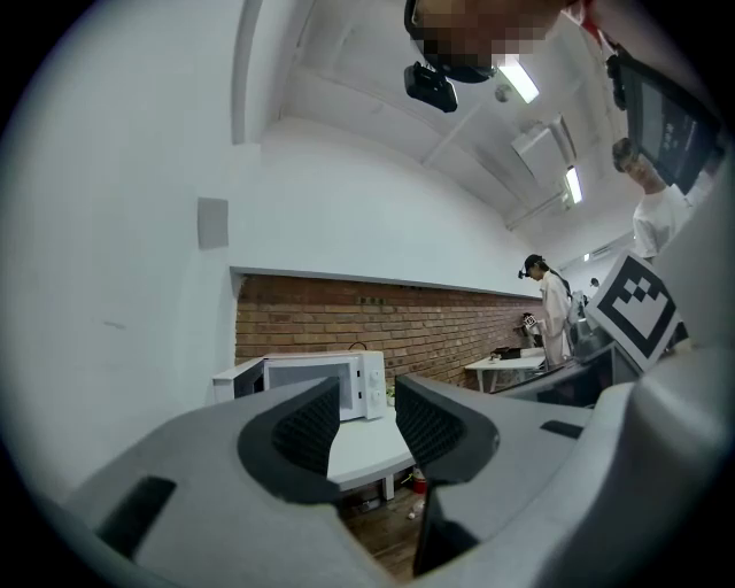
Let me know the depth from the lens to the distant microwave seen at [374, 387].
56.5 cm
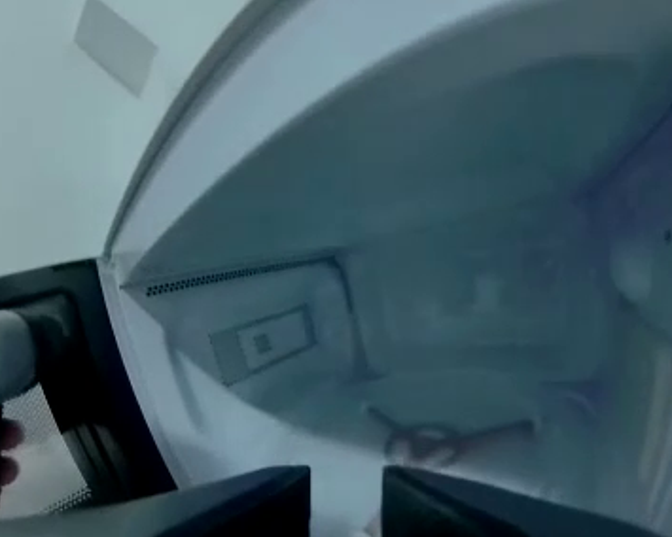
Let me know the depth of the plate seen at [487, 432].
17.7 cm
